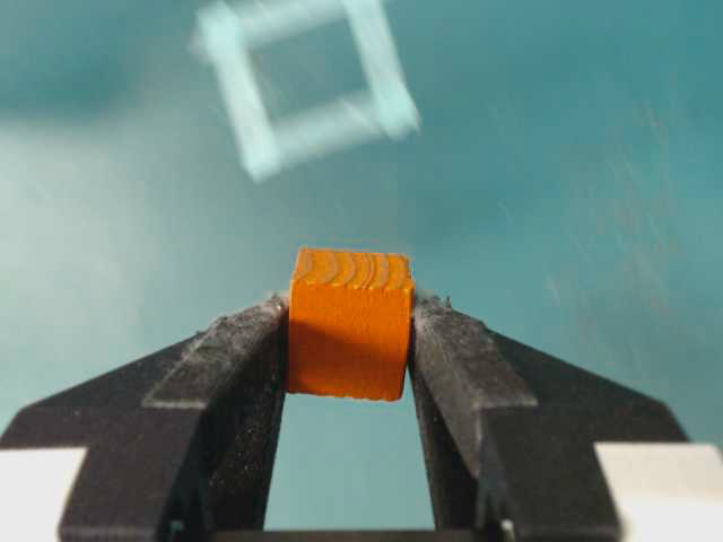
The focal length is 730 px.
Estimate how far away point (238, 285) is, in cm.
28.6
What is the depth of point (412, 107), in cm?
28.0
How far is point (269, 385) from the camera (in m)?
0.130
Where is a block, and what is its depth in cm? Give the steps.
Location: (348, 325)
Edges: (344, 397), (355, 251)
Apparent size = √((355 - 344)² + (397 - 251)²) = 146 px
True size ≈ 2.8 cm
Distance from the camera = focal length · true size / apparent size = 730 · 2.8 / 146 = 14.0 cm
